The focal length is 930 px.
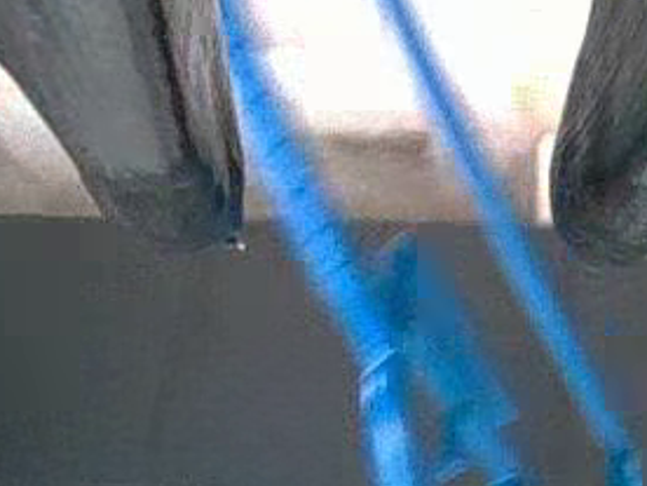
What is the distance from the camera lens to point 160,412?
85.8cm

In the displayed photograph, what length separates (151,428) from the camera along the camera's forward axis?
0.850 m

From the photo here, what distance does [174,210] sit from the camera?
0.086 m

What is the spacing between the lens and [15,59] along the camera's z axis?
7.0 cm

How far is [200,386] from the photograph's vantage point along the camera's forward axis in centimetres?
86.8

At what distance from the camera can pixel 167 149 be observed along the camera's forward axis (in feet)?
0.247

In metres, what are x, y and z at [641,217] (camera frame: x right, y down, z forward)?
(0.029, -0.002, 0.084)

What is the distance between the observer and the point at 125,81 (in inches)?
2.67

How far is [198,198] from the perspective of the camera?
8.5 cm

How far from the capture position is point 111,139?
0.074m
